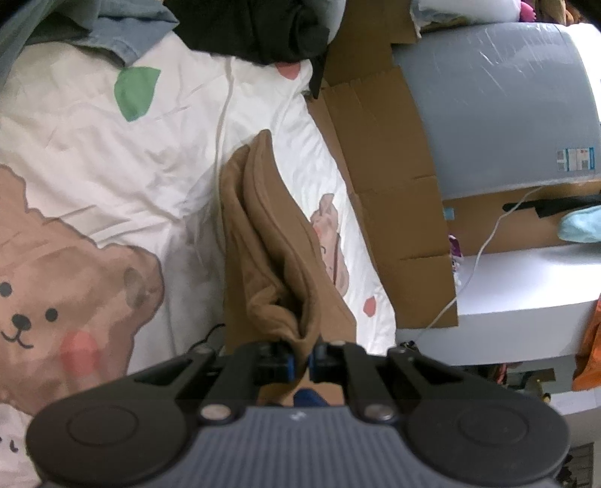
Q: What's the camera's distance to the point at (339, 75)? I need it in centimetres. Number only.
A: 59.5
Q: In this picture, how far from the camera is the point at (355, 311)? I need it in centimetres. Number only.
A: 60.0
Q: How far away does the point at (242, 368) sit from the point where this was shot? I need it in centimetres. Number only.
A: 8.4
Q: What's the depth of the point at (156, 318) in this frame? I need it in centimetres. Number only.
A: 22.9
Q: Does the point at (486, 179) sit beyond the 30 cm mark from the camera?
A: Yes.
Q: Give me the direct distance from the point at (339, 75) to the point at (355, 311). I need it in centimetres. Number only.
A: 59.3
